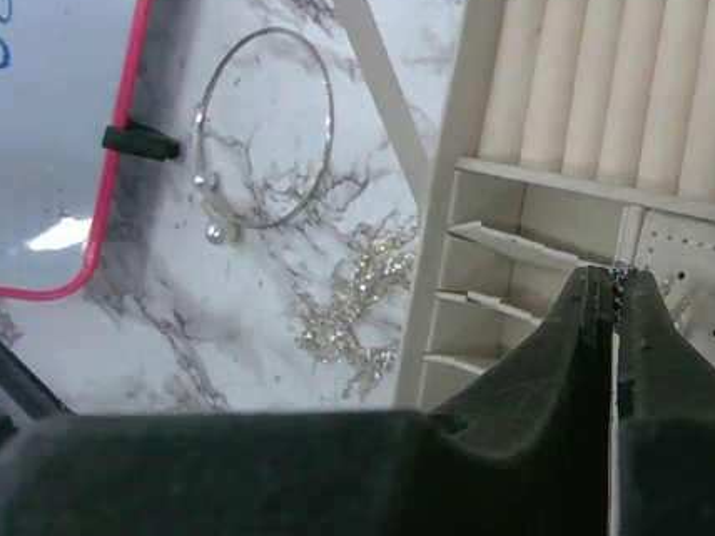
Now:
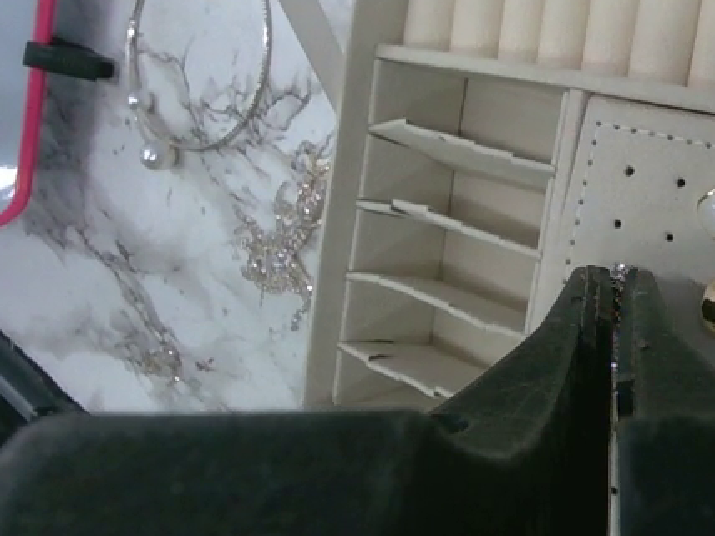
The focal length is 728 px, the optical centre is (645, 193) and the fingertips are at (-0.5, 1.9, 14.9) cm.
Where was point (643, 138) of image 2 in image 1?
[693, 248]
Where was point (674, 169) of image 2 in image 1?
out of view
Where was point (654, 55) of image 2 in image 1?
[700, 178]
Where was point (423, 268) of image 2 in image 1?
[486, 349]
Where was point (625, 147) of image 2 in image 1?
[677, 255]
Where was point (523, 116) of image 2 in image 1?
[588, 224]
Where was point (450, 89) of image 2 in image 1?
[511, 191]
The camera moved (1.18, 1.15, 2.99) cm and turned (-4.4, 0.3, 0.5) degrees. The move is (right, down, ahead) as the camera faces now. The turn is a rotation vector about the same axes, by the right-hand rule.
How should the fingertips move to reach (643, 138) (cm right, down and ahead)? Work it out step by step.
In image 1: (693, 248)
Lens distortion: small
With the camera's turn undone = (693, 248) rotated by (4.4, -0.3, -0.5) degrees = (689, 192)
Parallax in y = 192 - 138 = 54 px
Pixels from centre = 192 - 193 = -1 px
Depth = (focal length × move down - pixels from centre × move ahead) / parallax = (728 × 1.15 - (-1) × 2.99) / 54 = (837.2 - (-2.99)) / 54 = 840.19 / 54 = 15.6 cm
Right of the camera = (x - centre x) × depth / focal length = (643 - 645) × 15.6 / 728 = 0.0 cm
Down from the camera = (y - centre y) × depth / focal length = (138 - 193) × 15.6 / 728 = -1.2 cm
Offset = (right, down, depth) - fingertips = (0.0, -1.2, 15.6) - (-0.5, 1.9, 14.9) = (0.5, -3.1, 0.7) cm
Is that point where the fingertips would close? no
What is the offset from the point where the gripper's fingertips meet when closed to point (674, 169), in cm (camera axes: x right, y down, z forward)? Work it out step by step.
In image 1: out of view, so can't triangulate
Depth ≈ 15.4 cm
Right of the camera = (x - centre x) × depth / focal length = (674 - 645) × 15.4 / 728 = 0.6 cm
Down from the camera = (y - centre y) × depth / focal length = (169 - 193) × 15.4 / 728 = -0.5 cm
Offset = (right, down, depth) - fingertips = (0.6, -0.5, 15.4) - (-0.5, 1.9, 14.9) = (1.1, -2.4, 0.5) cm
Is that point where the fingertips would close? no
